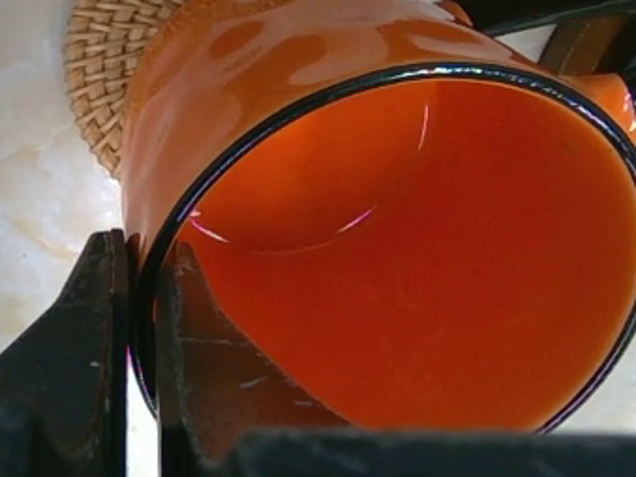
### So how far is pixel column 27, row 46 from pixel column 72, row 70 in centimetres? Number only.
1.5

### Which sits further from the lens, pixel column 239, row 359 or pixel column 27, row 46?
pixel column 27, row 46

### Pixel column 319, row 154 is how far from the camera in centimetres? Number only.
20.1

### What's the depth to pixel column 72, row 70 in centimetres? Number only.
20.5

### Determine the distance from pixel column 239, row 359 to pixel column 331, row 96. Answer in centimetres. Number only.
4.3

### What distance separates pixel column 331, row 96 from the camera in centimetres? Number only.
11.6

